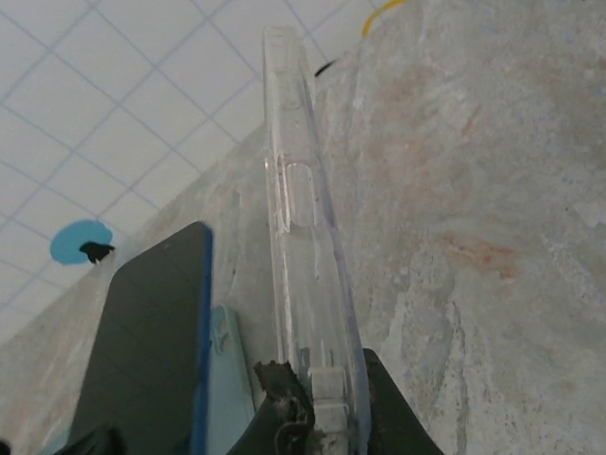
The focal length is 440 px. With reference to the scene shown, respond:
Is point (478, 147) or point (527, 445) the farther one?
point (478, 147)

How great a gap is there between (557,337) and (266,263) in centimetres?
22.6

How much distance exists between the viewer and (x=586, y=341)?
0.648 ft

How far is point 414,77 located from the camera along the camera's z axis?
36.9 centimetres

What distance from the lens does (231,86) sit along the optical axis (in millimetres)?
484

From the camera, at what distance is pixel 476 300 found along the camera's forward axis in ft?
0.789

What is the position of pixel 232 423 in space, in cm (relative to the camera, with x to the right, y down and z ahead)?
(-4.9, 13.5, 30.6)

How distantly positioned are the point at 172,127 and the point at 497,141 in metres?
0.360

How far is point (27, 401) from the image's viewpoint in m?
0.514

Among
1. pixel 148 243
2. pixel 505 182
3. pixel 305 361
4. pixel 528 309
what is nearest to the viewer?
pixel 305 361

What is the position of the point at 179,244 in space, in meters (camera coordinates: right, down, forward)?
(-0.066, 0.009, 0.238)

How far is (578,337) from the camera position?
20.0 cm

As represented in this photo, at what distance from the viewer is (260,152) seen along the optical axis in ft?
1.527

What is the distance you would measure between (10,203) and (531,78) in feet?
1.822

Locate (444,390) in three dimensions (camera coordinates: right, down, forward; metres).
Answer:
(0.075, 0.086, 0.228)

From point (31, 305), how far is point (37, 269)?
7.4 centimetres

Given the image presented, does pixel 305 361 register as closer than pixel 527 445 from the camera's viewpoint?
Yes

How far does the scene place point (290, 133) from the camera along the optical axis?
11.1 centimetres

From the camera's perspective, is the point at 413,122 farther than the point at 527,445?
Yes

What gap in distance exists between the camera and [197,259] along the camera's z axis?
221 millimetres

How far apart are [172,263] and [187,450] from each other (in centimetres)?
9.9

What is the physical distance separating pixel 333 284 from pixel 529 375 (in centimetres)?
17.1

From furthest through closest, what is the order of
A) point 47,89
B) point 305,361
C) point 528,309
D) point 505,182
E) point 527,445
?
1. point 47,89
2. point 505,182
3. point 528,309
4. point 527,445
5. point 305,361
